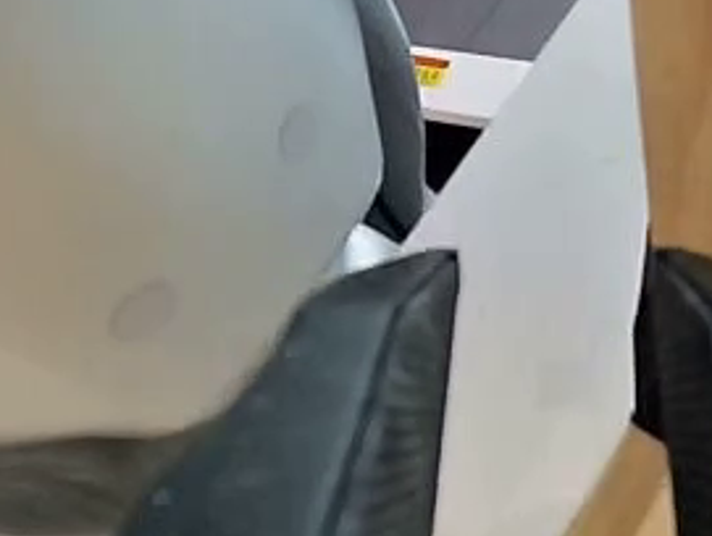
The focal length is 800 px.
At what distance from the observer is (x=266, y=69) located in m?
0.23

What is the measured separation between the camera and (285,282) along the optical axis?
10.89 inches

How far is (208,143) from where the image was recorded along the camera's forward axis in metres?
0.23

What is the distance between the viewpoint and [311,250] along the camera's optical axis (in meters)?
0.28

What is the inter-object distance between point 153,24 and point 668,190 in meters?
0.13

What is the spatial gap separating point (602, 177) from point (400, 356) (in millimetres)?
273

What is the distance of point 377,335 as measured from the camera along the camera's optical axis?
74 mm

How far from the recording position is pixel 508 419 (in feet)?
0.96

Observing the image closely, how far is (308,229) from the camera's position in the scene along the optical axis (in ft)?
0.90

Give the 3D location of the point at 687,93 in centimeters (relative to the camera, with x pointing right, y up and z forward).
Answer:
(4.7, 2.5, 10.8)

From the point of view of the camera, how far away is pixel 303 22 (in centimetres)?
24.2

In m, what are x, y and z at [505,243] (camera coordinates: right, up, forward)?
(0.062, 0.010, 0.328)

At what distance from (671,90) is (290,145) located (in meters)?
0.16

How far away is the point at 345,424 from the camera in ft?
0.22

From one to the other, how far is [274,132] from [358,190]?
0.06 metres

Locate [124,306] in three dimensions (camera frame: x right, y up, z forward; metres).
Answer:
(-0.059, -0.010, 0.230)

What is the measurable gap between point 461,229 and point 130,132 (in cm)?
16.5
